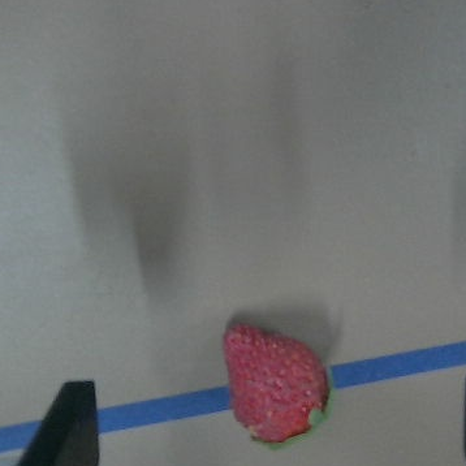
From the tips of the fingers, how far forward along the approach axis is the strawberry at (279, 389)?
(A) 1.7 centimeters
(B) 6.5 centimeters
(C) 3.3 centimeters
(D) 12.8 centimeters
A
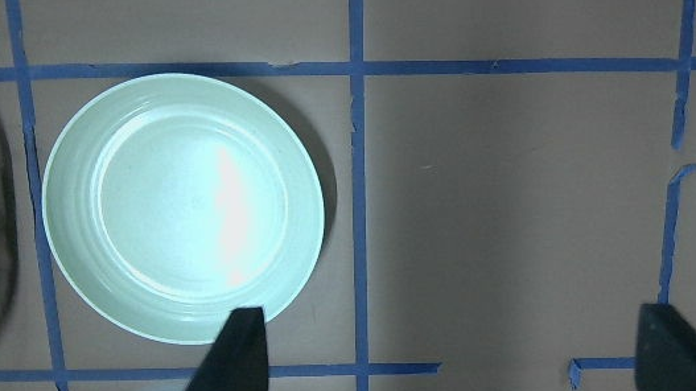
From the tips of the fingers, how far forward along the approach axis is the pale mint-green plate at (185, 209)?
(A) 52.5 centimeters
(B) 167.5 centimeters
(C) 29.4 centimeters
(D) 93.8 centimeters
C
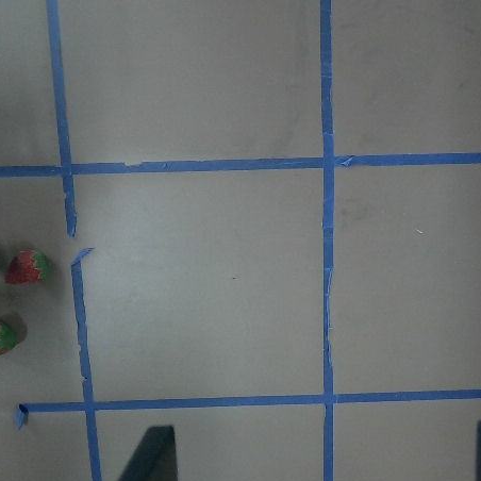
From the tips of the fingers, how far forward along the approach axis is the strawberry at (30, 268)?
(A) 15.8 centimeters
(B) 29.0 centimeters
B
